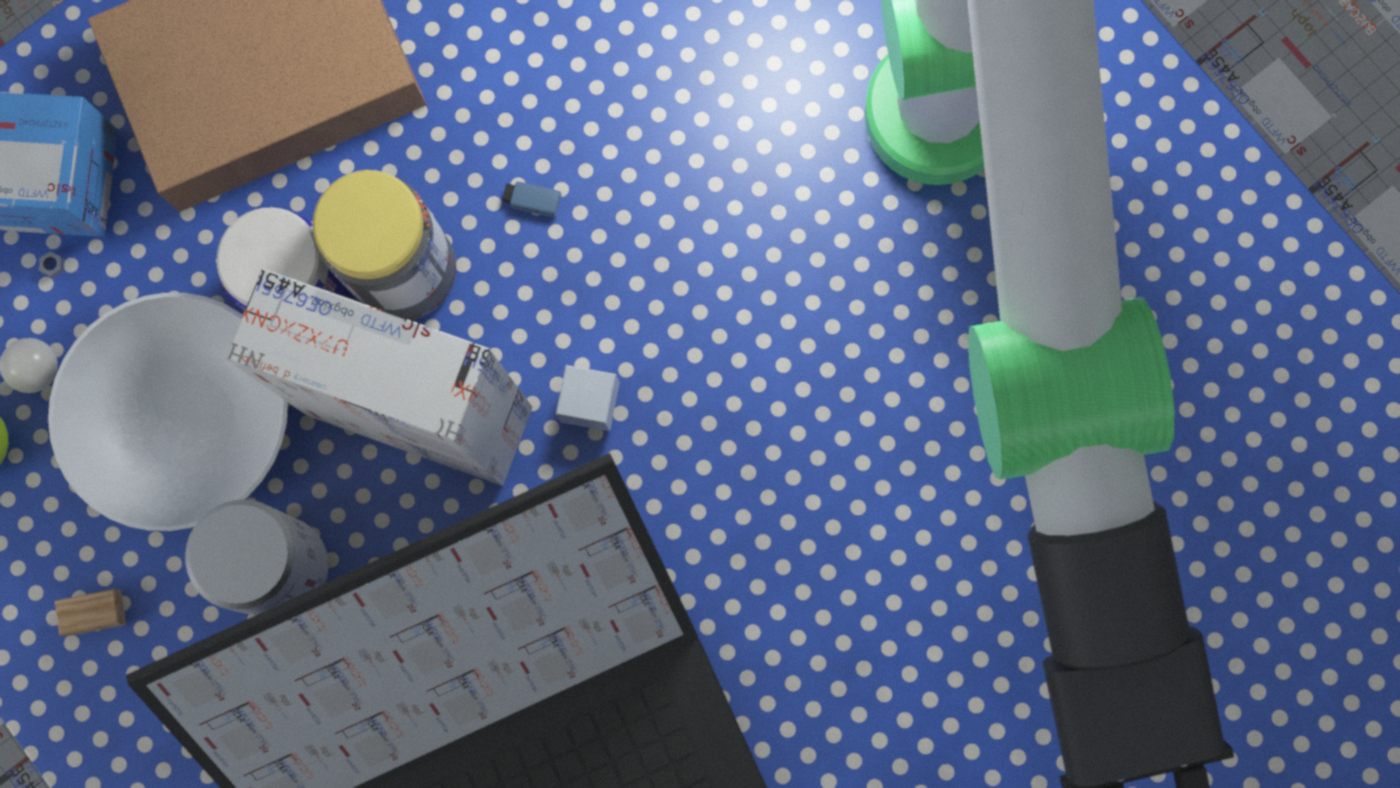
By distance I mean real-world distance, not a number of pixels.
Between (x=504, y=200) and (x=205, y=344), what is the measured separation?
9.53 inches

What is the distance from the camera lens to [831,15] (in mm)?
1511

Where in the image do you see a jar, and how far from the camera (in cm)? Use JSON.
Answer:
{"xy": [384, 244], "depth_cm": 134.8}

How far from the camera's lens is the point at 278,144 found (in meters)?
1.46

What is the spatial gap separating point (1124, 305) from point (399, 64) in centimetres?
64.0

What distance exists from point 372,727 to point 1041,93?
661 mm

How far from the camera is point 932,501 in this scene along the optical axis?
144.7 centimetres

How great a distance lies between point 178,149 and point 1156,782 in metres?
0.83

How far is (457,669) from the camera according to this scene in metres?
1.36

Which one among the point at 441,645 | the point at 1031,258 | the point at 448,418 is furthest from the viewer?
the point at 441,645

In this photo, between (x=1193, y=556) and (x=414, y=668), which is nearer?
(x=414, y=668)

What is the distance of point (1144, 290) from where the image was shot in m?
1.47

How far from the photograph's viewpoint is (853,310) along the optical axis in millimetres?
1473

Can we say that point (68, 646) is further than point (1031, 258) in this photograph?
Yes

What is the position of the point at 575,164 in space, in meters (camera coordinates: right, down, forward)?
(-0.092, -0.170, 1.500)

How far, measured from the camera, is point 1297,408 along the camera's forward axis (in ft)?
4.75

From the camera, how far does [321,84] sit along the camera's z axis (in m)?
1.46

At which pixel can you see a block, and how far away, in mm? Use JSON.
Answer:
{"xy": [587, 398], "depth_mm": 1432}

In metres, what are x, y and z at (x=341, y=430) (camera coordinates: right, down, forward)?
(-0.261, 0.027, 1.473)
